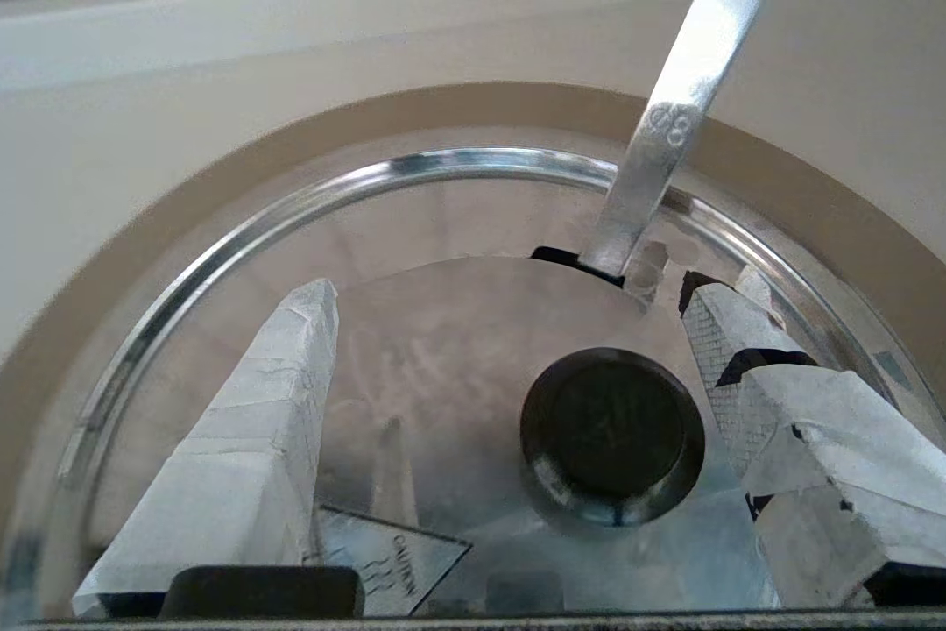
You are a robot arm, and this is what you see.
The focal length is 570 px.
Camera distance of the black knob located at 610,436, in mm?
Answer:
148 millimetres
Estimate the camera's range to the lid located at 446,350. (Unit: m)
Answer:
0.178 metres
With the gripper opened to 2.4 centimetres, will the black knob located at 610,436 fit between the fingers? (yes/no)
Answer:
no
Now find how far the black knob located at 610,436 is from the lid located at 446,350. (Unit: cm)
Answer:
5.8 centimetres
